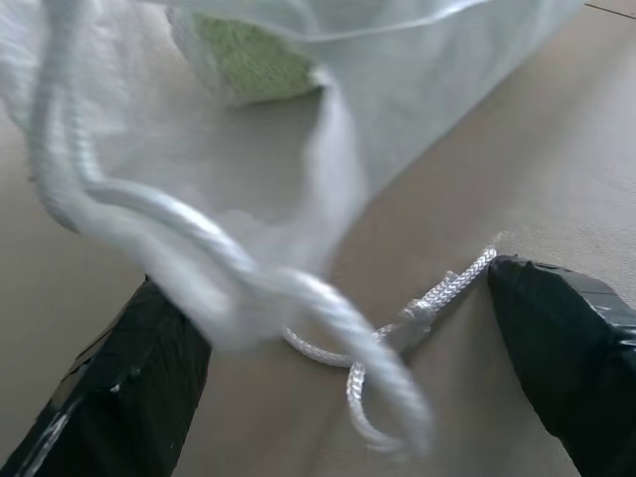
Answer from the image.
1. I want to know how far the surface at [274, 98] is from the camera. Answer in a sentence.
From where the picture was taken, the surface at [274, 98] is about 13.1 cm away.
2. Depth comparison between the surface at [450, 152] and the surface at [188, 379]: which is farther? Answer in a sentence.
Of the two, the surface at [450, 152] and the surface at [188, 379], the farther is the surface at [450, 152].
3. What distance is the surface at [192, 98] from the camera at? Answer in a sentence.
The distance from the camera to the surface at [192, 98] is 13.8 cm.
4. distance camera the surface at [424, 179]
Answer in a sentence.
The z-distance from the camera to the surface at [424, 179] is 11.8 cm.
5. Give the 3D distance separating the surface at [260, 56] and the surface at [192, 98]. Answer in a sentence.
The real-world distance between the surface at [260, 56] and the surface at [192, 98] is approximately 3.4 cm.
